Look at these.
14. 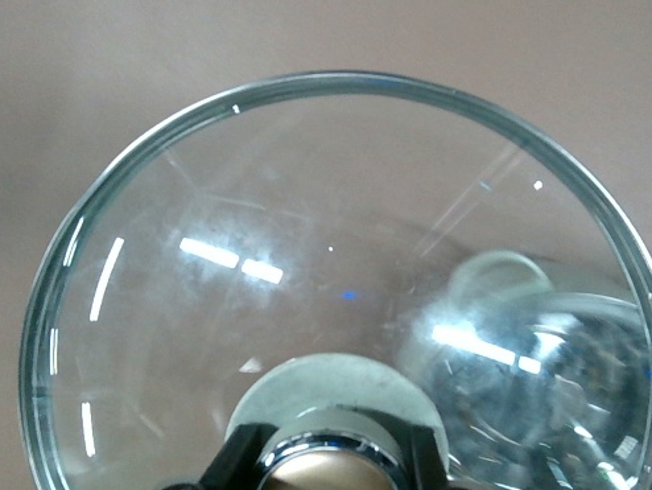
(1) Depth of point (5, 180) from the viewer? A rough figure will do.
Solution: 53cm.
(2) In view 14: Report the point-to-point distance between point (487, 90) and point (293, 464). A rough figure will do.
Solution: 40cm.
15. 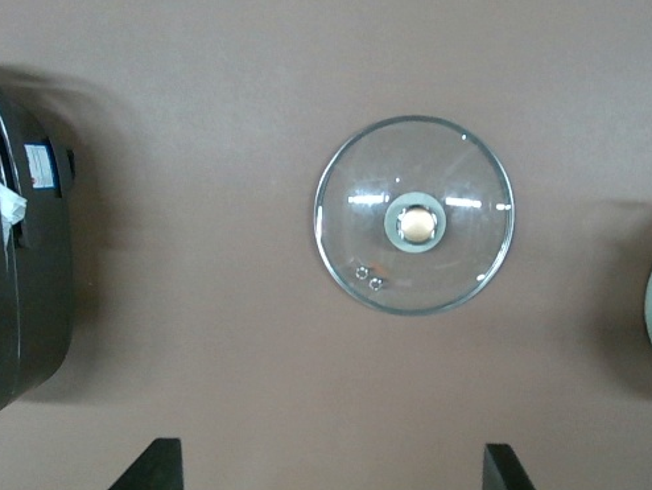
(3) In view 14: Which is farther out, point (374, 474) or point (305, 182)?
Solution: Point (305, 182).
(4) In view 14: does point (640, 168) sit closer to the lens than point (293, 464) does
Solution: No.
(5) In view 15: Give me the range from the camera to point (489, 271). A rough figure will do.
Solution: 62cm.
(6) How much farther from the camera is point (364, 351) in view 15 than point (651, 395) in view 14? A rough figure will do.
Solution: 47cm.
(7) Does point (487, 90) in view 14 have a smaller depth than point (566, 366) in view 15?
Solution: Yes.
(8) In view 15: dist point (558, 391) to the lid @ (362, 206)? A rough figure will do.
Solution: 35cm.
